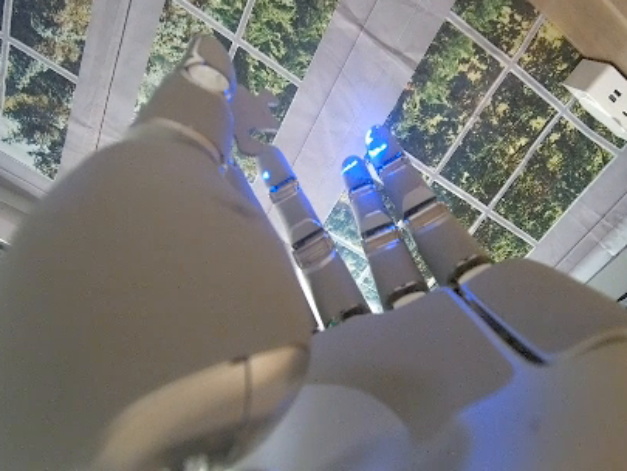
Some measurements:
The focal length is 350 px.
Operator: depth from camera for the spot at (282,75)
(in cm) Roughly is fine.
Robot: Maybe 56 centimeters.
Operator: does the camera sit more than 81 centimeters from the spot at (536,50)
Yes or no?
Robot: No
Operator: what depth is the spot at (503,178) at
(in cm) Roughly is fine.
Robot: I'd say 59 centimeters.
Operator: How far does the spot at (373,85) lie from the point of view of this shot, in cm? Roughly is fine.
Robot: It's roughly 55 centimeters from the lens.
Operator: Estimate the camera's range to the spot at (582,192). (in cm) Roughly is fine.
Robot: It's roughly 58 centimeters from the lens.
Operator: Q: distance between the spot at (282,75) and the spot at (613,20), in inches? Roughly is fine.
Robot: It comes to 17 inches.
